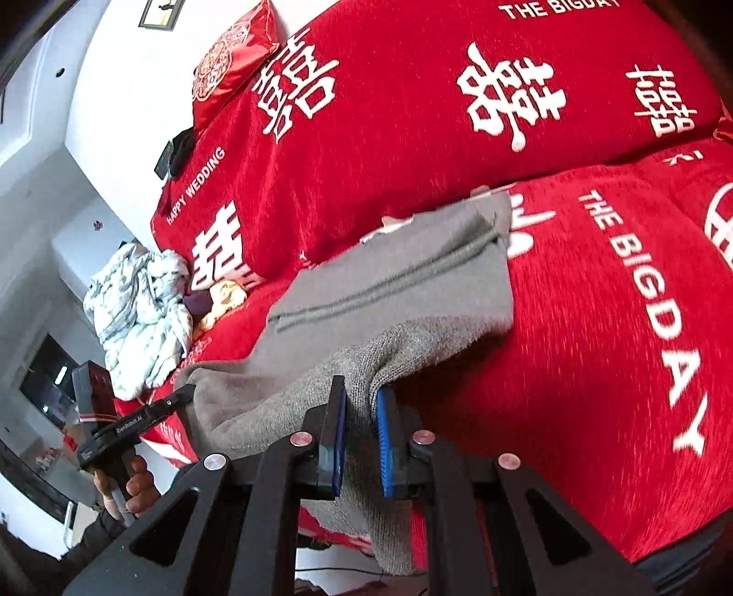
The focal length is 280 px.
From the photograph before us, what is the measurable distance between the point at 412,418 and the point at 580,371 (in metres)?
0.143

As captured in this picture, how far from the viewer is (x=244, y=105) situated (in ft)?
1.784

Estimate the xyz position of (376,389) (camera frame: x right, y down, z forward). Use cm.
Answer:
(0.7, 3.0, 10.9)

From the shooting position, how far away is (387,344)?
12.8cm

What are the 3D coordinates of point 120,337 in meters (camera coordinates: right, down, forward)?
(-0.928, 0.097, 0.805)

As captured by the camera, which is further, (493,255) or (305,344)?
(305,344)

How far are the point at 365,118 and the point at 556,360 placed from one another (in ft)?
1.661

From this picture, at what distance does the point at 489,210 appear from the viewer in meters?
0.343

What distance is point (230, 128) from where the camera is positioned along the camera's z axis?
0.592 m

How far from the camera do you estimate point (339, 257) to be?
22.92 inches

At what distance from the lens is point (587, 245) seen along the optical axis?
20.3 cm

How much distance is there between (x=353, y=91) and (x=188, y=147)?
0.581 metres

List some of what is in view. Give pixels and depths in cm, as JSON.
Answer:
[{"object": "garment", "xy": [394, 284], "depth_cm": 33.1}]

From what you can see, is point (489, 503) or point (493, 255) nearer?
point (489, 503)

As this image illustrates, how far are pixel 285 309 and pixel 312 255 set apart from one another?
259mm

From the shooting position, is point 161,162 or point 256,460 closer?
point 256,460

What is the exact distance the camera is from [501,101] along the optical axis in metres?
0.322

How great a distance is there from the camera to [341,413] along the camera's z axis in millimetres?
92
